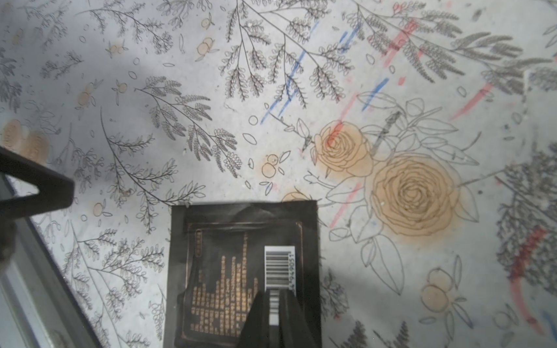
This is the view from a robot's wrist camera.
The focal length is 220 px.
[INFO] camera-to-pixel (x=408, y=342) distance: 3.9 inches
[INFO] pixel (x=171, y=83) farther than pixel (x=518, y=176) by: 2.4 inches
[INFO] nearer of pixel (x=432, y=159) and pixel (x=242, y=76): Pixel (x=432, y=159)
[INFO] distance from camera to the black tea sachet @ (x=234, y=269): 4.8 inches
[INFO] direct distance pixel (x=518, y=176)–the black tea sachet @ (x=234, y=269): 5.6 inches
[INFO] pixel (x=125, y=299) camera distance: 5.4 inches
[INFO] range pixel (x=408, y=342) to pixel (x=204, y=299): 4.0 inches
[INFO] pixel (x=204, y=299) depth from viewpoint: 4.8 inches
